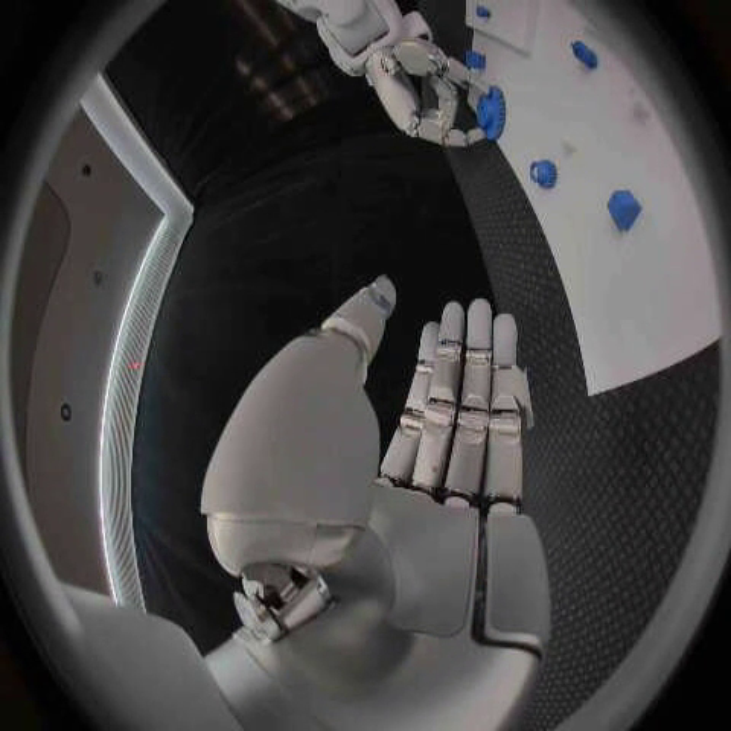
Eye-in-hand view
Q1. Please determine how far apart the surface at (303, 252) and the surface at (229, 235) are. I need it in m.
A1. 0.722 metres

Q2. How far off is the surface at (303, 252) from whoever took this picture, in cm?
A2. 89.8 centimetres

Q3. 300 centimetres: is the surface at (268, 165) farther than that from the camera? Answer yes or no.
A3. no

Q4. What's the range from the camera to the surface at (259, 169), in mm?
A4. 1303 millimetres

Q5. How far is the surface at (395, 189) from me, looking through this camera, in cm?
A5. 91.3 centimetres

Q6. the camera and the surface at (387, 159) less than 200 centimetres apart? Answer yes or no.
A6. yes

